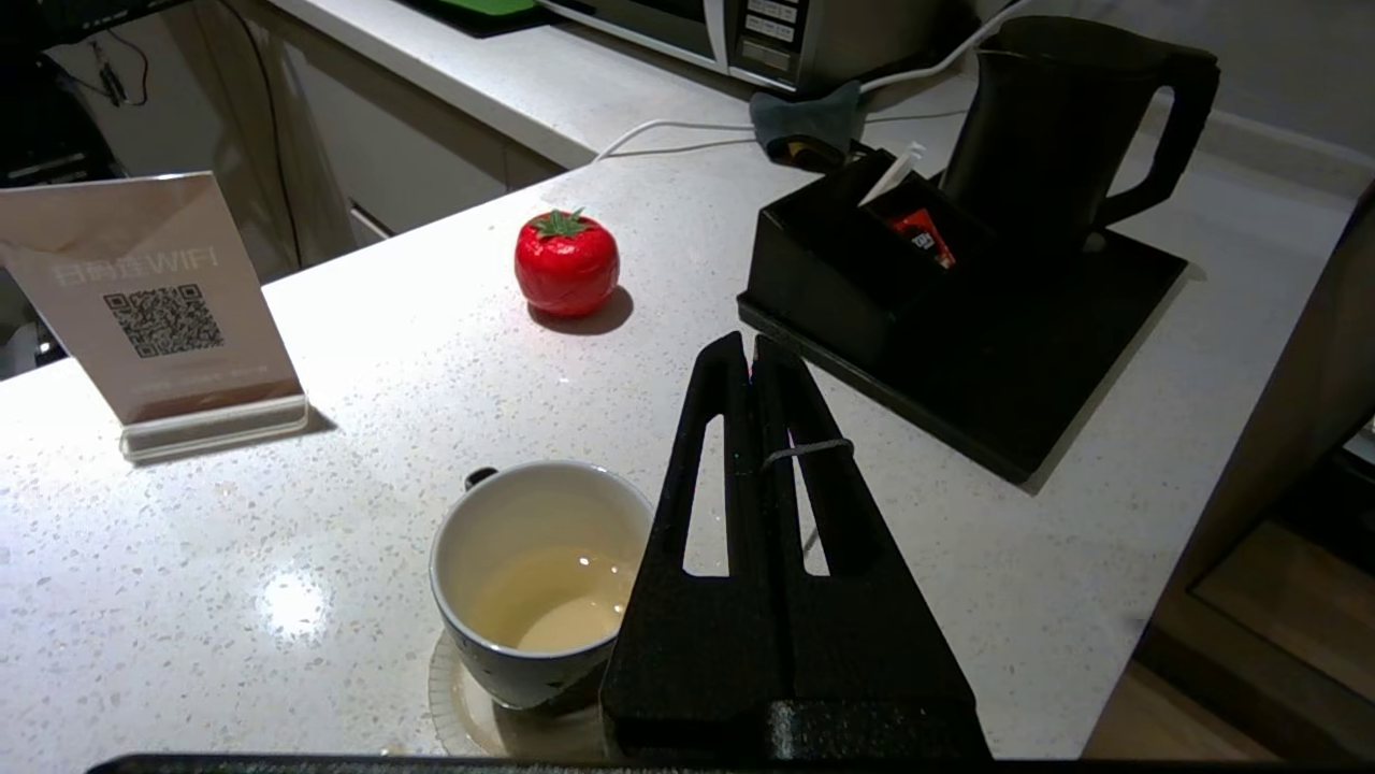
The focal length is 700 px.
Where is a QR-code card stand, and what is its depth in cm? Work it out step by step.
Pixel: (162, 313)
Opposite edges: (91, 182), (202, 448)
Size in the image = √((202 − 91)² + (448 − 182)²) = 288 px
Physical size ≈ 15.9 cm
Depth = focal length × physical size ÷ size in the image = 700 × 15.9 ÷ 288 = 38.6 cm
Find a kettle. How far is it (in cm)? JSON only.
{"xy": [1058, 119], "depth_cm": 49.5}
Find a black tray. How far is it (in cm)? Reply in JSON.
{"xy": [1010, 377], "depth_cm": 49.5}
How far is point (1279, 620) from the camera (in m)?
1.251
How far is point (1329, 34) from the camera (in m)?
0.745
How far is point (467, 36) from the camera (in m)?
0.951
